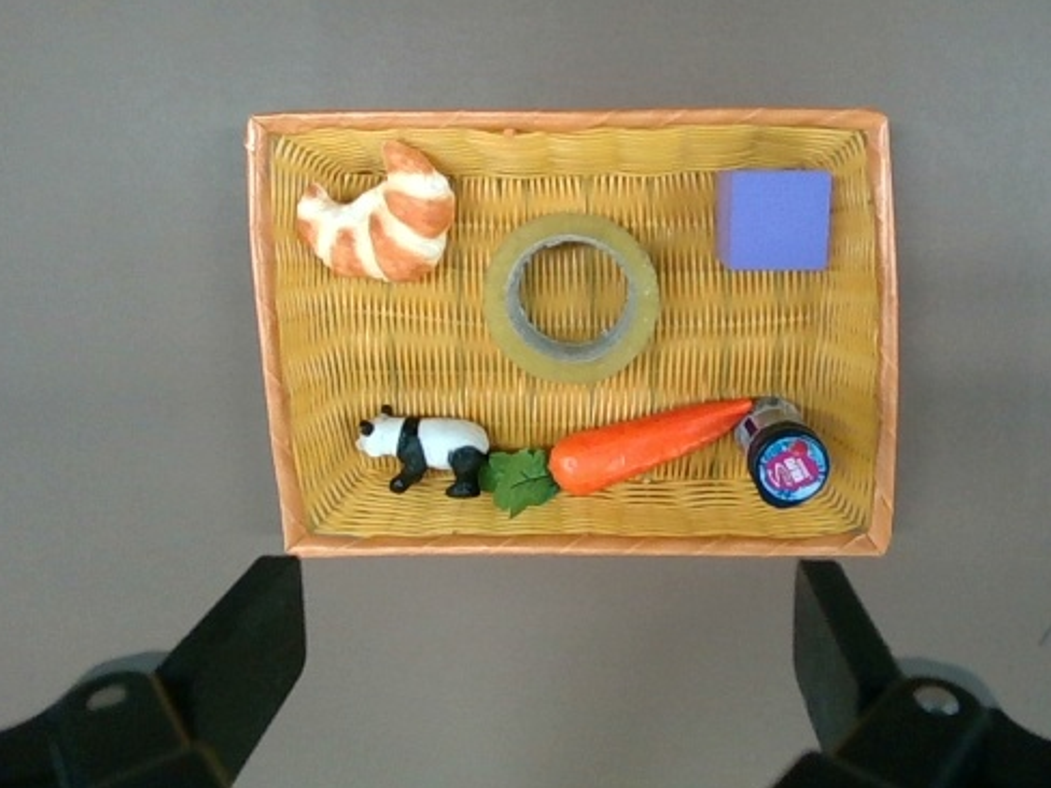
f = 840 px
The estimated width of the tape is 112 mm.
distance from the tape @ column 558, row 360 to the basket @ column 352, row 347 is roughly 154 mm
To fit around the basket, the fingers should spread 278 mm.
